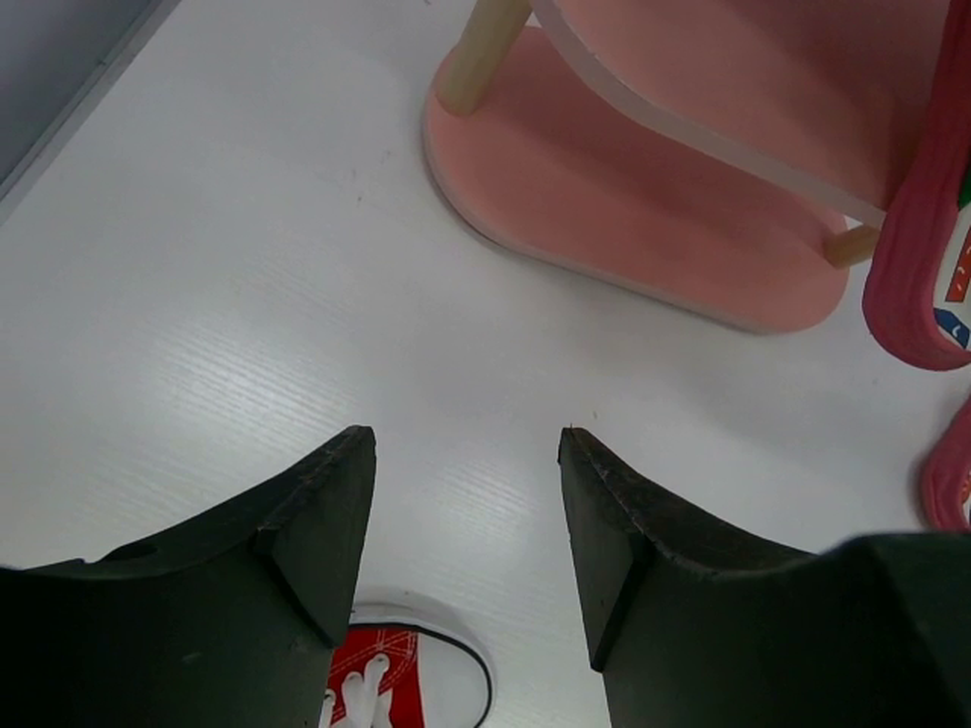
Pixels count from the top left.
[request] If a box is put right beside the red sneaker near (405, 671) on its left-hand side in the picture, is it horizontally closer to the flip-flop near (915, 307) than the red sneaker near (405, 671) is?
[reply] no
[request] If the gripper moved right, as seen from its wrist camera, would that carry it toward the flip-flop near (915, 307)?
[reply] yes
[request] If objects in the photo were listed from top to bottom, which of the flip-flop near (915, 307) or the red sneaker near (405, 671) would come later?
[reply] the red sneaker
